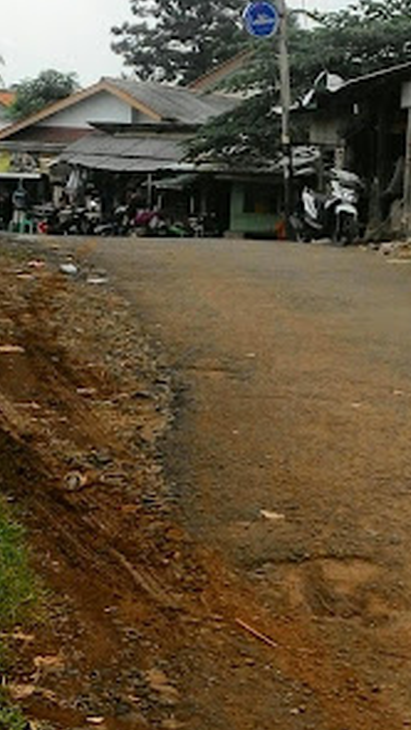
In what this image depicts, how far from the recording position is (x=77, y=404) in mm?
6549

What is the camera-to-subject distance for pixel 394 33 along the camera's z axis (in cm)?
2498

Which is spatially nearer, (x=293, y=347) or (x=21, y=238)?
(x=293, y=347)

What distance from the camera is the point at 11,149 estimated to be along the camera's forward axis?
4009 cm

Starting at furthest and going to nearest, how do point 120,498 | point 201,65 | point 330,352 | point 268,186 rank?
point 201,65 > point 268,186 > point 330,352 > point 120,498

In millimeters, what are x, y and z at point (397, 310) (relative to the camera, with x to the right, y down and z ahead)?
(1405, -395, 10260)

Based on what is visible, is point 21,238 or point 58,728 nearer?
point 58,728

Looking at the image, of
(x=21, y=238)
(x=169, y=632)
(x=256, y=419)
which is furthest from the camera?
(x=21, y=238)

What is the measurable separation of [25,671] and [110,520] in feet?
4.41

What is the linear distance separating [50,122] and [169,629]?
121 ft

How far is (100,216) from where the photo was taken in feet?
111

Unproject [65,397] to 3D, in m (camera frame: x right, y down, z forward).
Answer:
(-0.67, 0.16, 6.67)

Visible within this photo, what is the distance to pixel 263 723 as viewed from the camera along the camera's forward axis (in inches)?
132

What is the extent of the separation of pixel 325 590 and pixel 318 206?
1738 cm

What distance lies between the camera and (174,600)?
414 centimetres

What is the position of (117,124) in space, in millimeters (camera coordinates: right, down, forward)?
(-2265, -6153, 36054)

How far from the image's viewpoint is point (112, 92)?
121ft

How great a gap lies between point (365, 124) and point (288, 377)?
55.1ft

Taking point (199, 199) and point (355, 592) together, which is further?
point (199, 199)

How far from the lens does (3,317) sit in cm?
855

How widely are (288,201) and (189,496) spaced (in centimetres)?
1814

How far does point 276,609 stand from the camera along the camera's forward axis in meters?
4.11

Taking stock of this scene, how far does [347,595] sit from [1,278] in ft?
20.9
